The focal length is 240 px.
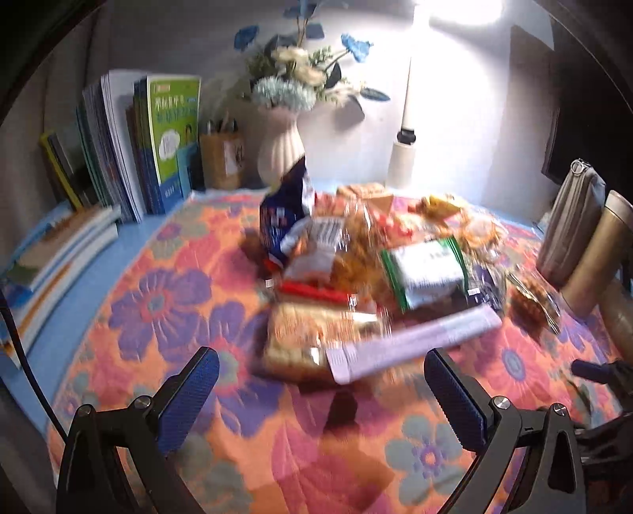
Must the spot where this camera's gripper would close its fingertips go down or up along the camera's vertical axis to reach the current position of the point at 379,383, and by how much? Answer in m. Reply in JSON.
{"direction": "down", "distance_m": 0.040}

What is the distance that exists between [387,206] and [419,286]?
17.6 cm

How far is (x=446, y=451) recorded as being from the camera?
0.12 m

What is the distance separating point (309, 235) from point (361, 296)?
0.07 m

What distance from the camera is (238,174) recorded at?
43.9cm

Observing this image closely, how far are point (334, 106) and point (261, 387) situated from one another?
49.7 centimetres

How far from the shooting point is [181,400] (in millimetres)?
70

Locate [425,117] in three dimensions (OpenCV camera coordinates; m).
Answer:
(0.228, -0.343, 0.399)

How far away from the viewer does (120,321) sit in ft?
0.56

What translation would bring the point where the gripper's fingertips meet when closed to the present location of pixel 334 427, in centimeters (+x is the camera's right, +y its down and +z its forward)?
(1.1, 5.9, 0.3)

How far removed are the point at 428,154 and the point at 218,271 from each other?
49.3 centimetres

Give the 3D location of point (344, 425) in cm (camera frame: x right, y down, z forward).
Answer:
(1.7, 9.4, 13.5)

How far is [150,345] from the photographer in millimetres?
161

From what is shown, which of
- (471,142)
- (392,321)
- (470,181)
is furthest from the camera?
(470,181)

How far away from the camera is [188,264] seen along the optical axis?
242mm

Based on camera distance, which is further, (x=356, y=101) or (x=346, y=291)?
(x=356, y=101)

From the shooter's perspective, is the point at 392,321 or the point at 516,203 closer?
the point at 392,321

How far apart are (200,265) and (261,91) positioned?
0.29 metres

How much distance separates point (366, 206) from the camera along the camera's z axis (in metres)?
0.21

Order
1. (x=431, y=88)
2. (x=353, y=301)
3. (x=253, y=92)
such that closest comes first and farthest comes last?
(x=353, y=301)
(x=253, y=92)
(x=431, y=88)

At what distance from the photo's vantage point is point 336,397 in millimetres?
150

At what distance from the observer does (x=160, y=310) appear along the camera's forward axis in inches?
7.43

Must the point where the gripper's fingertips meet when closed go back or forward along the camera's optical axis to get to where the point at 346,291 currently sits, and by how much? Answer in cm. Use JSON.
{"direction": "forward", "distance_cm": 6.1}

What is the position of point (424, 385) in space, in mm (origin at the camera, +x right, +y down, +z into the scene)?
(80, 80, 158)

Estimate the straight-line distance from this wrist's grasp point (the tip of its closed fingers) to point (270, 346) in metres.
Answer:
0.03

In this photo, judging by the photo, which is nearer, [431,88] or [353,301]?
[353,301]

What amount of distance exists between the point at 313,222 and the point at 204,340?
0.445 ft
